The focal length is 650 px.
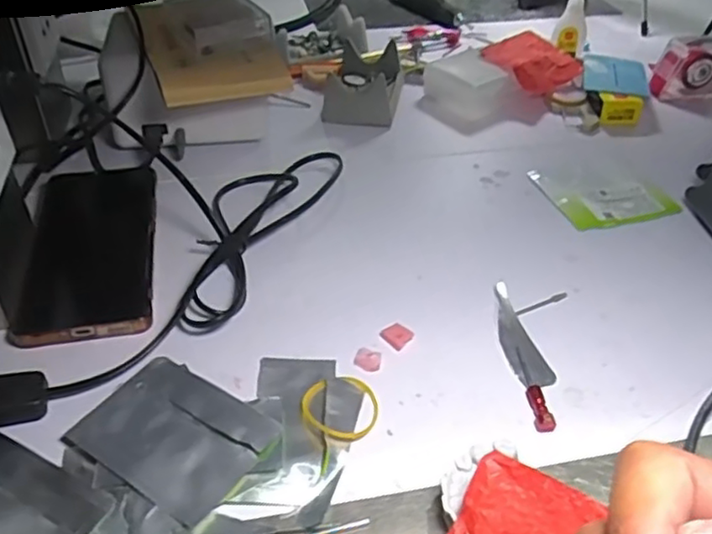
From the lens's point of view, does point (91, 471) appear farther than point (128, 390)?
No

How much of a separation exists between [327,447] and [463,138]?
346 mm

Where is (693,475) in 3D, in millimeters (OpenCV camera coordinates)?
(91, 57, 176)

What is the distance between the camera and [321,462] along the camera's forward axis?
1.044 feet

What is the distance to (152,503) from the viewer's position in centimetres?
29.9

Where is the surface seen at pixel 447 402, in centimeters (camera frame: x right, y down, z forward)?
(5.0, 7.4, 35.2)

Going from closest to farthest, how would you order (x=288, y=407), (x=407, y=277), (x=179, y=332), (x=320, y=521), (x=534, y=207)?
(x=320, y=521) → (x=288, y=407) → (x=179, y=332) → (x=407, y=277) → (x=534, y=207)

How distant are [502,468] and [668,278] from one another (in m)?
0.229

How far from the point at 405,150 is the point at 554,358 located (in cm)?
24.4

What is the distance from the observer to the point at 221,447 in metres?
0.319

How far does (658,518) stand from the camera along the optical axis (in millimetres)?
161

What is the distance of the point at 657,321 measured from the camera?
403mm

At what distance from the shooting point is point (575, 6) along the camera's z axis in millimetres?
673

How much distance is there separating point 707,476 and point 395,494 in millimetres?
161

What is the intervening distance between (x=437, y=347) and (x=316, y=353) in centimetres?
7.1

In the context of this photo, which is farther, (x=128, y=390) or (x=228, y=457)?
(x=128, y=390)

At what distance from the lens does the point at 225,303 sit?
0.400 m

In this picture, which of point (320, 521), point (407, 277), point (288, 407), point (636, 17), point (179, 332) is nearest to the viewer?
point (320, 521)

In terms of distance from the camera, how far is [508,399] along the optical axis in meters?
0.354

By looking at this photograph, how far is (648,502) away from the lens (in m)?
0.165

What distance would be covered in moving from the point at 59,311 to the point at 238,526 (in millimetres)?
254

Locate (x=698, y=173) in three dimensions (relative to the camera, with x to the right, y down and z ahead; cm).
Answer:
(26.1, -7.1, 49.4)

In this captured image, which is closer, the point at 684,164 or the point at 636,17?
the point at 684,164
